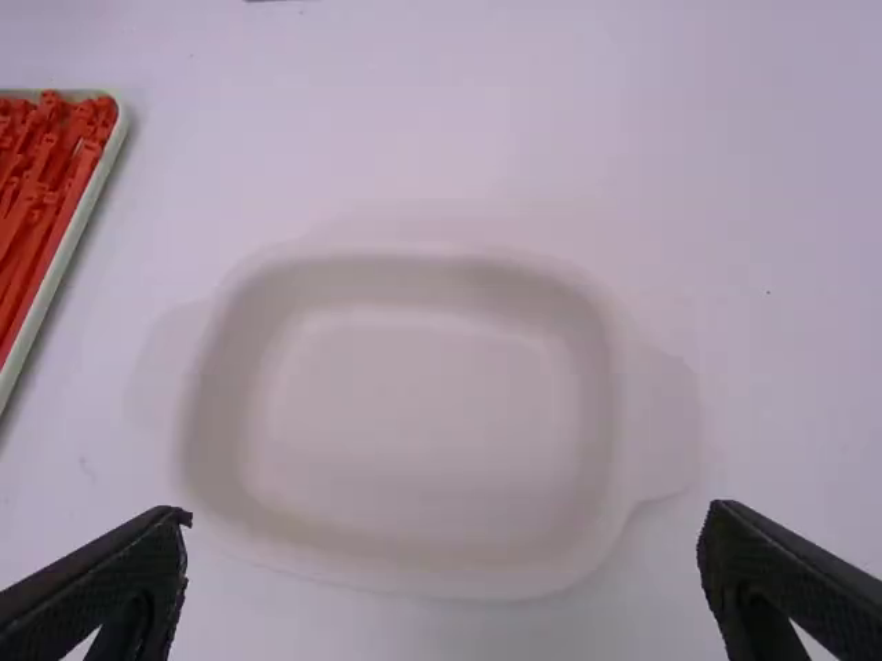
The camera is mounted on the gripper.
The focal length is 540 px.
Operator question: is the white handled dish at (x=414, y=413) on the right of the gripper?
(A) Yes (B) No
(B)
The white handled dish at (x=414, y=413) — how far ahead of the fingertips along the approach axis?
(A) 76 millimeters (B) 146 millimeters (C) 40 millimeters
(B)
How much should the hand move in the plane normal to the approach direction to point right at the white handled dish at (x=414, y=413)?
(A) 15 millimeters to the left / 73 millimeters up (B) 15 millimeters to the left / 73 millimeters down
(B)
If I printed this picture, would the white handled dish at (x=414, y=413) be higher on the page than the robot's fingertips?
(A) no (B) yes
(B)
